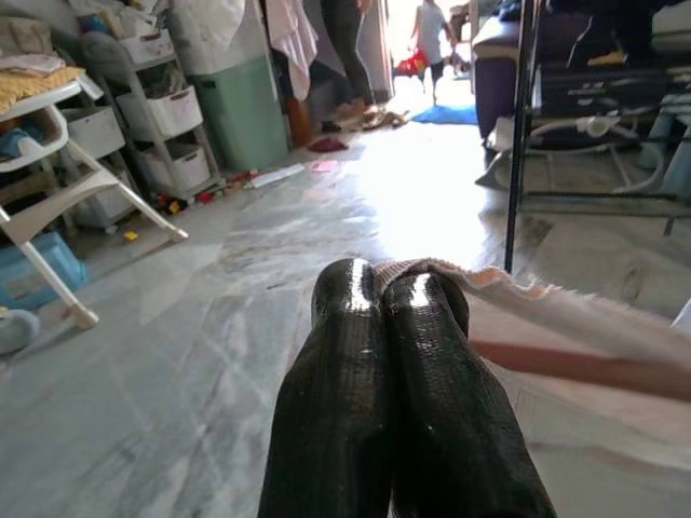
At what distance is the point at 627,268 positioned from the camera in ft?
4.08

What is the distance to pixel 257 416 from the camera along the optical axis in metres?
1.02

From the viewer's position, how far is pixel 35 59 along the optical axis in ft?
4.27

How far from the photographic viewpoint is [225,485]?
35.57 inches

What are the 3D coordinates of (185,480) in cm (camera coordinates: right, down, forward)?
(-34.4, 46.8, 92.1)

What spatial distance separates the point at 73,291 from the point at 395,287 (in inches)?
69.15

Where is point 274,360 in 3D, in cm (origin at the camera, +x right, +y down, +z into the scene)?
(-19.4, 26.8, 115.1)

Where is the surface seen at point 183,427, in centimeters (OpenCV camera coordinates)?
(-38.7, 39.5, 102.3)

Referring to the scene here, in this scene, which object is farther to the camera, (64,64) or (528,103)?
(64,64)

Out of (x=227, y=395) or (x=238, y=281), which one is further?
(x=238, y=281)

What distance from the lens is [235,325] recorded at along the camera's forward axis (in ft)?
4.21

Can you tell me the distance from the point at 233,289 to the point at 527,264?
3.016ft

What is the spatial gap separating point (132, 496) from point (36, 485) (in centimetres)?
23.3

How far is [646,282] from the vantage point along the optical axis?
1.19m

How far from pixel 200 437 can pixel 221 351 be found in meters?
0.26

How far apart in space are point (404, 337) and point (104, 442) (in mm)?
1181

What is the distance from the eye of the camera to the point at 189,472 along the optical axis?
0.93 meters

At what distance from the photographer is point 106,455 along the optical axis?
988mm

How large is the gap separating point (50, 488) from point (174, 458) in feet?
0.87

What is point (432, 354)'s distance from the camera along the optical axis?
0.218ft

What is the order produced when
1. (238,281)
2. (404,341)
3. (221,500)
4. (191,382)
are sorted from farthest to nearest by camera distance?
(238,281), (191,382), (221,500), (404,341)

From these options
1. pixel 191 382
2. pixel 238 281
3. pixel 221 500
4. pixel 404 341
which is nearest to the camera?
pixel 404 341
